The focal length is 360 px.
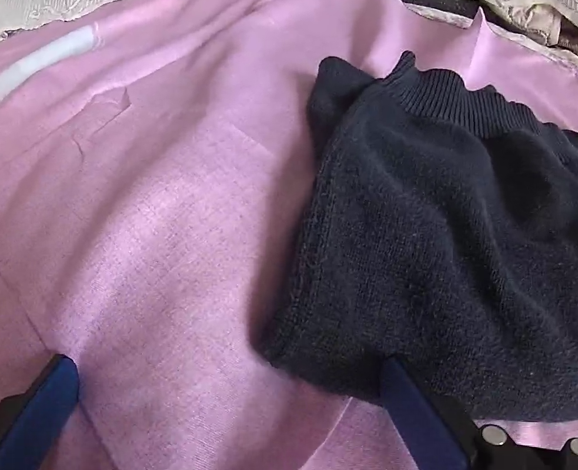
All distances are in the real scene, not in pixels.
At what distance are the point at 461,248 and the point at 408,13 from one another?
359 millimetres

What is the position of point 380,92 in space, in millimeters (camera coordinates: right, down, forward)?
(53, -79, 187)

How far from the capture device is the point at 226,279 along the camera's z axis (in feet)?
0.374

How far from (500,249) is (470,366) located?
0.054m

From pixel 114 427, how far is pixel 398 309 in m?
0.091

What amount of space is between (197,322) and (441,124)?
160 millimetres

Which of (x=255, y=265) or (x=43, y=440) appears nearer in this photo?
(x=43, y=440)

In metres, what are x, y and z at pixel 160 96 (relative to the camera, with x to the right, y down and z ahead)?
(-0.080, -0.091, 0.212)

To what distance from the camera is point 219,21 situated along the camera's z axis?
303mm

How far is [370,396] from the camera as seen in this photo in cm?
10.2

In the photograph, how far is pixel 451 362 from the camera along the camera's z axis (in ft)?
0.338

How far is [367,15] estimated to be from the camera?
328 mm

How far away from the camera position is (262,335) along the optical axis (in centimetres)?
10.6

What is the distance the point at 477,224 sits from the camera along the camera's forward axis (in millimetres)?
128

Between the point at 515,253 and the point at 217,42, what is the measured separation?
252 millimetres

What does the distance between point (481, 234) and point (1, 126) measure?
11.58 inches

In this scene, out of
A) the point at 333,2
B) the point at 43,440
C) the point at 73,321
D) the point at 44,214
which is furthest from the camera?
the point at 333,2

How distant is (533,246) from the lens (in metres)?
0.129

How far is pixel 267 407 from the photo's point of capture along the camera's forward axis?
9.6cm

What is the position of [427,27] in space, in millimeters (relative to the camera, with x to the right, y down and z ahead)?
(164, -229, 337)

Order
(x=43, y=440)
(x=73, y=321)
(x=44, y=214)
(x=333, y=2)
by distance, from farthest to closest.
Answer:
(x=333, y=2)
(x=44, y=214)
(x=73, y=321)
(x=43, y=440)

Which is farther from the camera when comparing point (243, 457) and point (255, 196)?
point (255, 196)

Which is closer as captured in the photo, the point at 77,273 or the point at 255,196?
the point at 77,273
